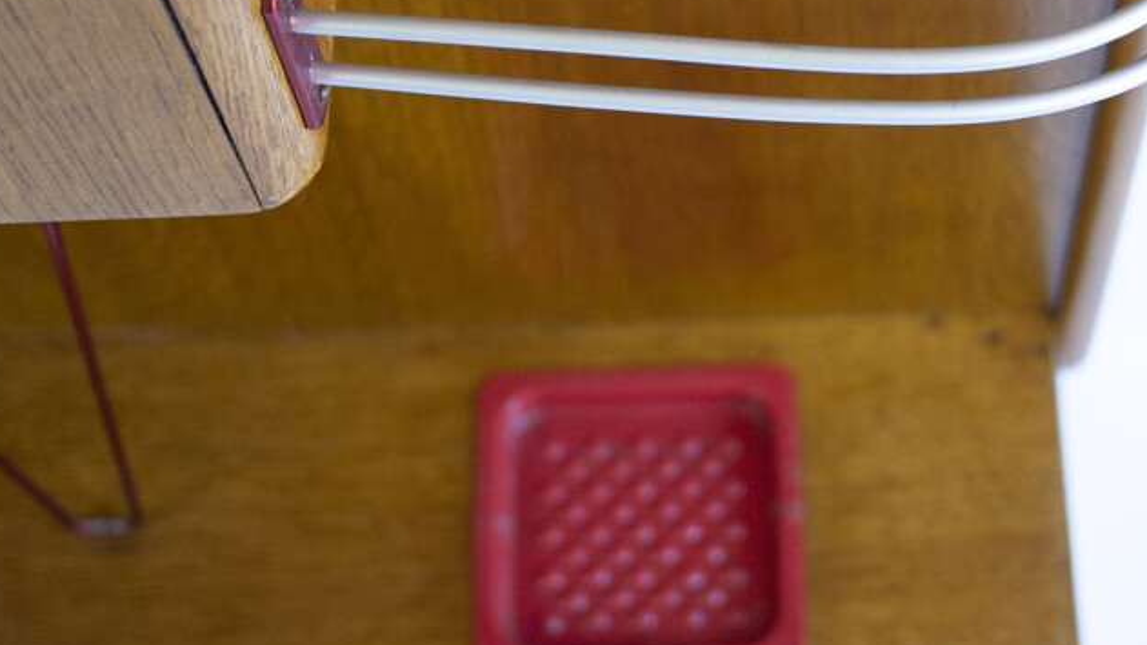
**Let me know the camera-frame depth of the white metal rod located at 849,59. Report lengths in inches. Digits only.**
25.8

